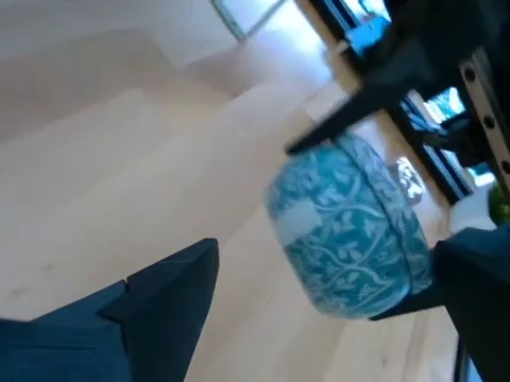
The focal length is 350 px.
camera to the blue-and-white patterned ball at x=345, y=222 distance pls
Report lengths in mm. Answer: About 97 mm from the camera.
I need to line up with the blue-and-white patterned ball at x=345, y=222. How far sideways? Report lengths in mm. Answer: Something like 5 mm to the right.
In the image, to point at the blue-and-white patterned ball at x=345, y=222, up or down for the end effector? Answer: The answer is up.
